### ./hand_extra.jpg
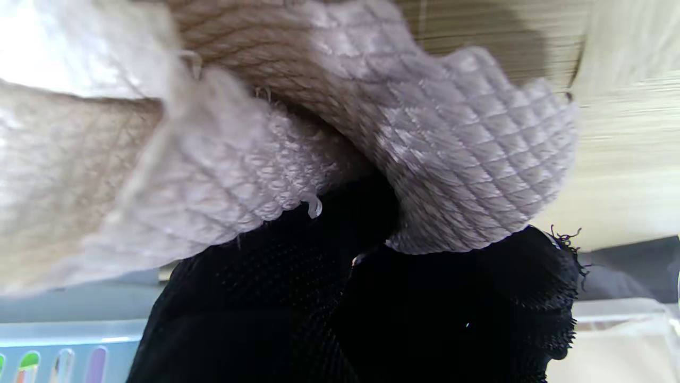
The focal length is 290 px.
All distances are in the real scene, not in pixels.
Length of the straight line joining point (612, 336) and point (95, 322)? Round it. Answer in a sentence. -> The distance is about 73cm.
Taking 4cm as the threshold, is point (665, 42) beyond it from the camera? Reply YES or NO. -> YES
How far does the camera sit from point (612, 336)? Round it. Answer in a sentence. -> It's about 49cm away.
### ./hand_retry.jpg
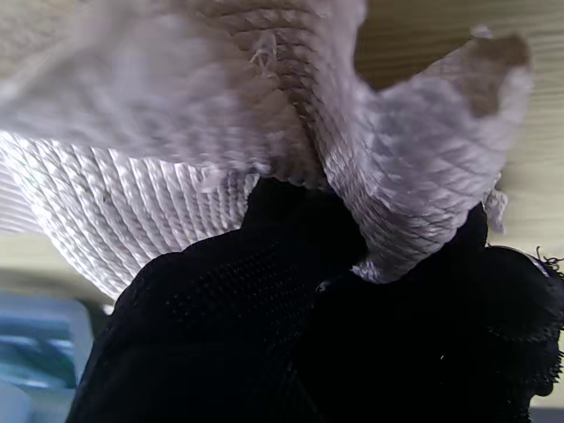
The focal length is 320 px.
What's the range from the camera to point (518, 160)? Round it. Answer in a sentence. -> It's about 10cm away.
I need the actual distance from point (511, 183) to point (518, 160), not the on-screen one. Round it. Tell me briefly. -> Close to 1cm.
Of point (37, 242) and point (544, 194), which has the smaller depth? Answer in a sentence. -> The nearer one is point (544, 194).
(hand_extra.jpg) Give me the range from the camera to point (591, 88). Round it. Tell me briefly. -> About 8cm from the camera.
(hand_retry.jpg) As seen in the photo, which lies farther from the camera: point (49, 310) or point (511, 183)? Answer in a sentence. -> Point (49, 310) is farther.
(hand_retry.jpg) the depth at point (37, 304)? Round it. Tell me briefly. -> Roughly 22cm.
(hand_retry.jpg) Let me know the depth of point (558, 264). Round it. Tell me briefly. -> Roughly 14cm.
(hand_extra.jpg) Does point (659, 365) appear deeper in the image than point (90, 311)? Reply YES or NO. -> YES
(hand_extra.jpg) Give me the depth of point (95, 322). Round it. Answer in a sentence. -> I'd say 18cm.
